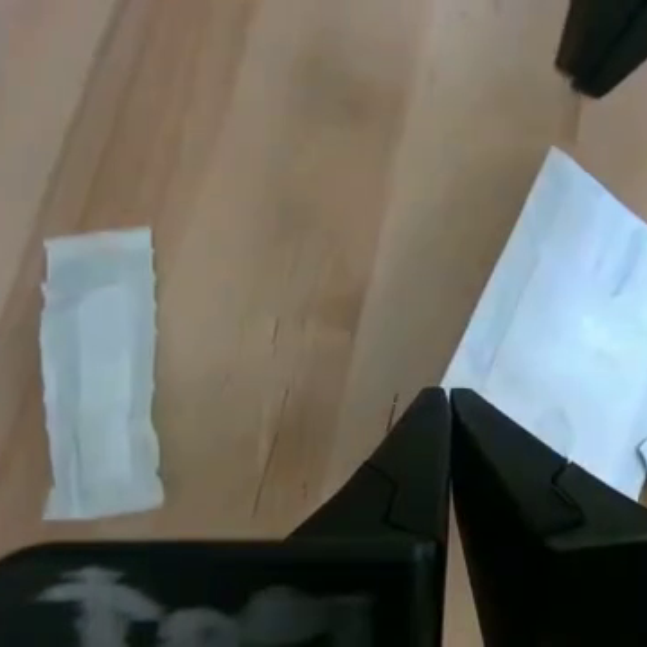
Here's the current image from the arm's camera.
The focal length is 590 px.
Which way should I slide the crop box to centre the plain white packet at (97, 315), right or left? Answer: left
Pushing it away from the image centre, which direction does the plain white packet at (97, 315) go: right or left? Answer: left
